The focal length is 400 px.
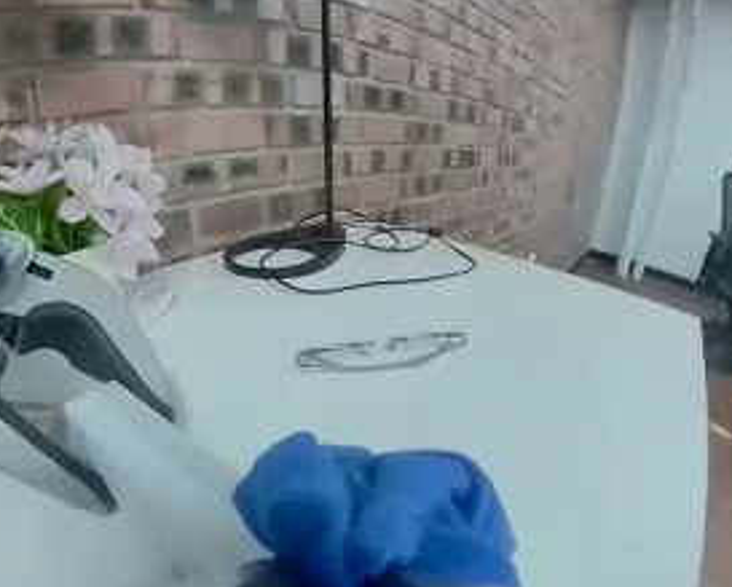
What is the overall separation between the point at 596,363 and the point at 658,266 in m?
3.405

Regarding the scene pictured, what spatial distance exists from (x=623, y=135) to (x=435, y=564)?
3775 millimetres

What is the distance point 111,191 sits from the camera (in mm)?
307

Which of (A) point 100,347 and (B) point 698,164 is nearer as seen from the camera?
(A) point 100,347

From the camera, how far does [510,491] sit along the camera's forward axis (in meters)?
0.204

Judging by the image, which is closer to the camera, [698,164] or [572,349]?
[572,349]

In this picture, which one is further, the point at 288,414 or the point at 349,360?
the point at 349,360

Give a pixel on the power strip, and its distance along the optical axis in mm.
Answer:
(156,481), 152 mm

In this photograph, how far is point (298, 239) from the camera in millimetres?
587

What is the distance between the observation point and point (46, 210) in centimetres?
30.5

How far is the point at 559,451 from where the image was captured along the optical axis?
23.5 cm

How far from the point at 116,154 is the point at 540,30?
1528 mm

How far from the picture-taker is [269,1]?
51.9 centimetres

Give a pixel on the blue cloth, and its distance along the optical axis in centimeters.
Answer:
(371, 518), 9.0 centimeters

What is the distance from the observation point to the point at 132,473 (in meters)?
0.153

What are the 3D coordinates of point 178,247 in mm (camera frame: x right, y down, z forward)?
(-256, -68, 525)

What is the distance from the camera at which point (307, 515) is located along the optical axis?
0.301ft

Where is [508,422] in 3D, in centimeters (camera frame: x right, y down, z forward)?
(9.9, 8.7, 26.2)

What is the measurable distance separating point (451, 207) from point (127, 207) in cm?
93.1
